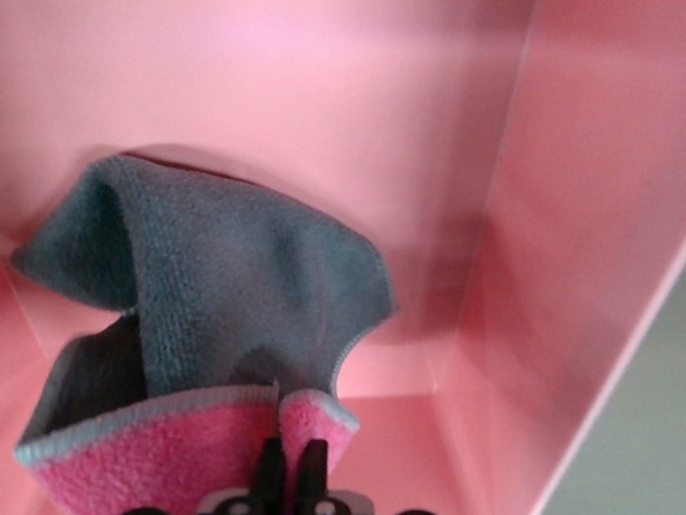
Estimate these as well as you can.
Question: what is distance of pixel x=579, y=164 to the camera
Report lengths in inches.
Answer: 6.7

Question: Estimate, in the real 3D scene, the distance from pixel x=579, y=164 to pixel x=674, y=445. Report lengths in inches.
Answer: 12.6

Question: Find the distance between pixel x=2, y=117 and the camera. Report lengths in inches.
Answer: 7.6

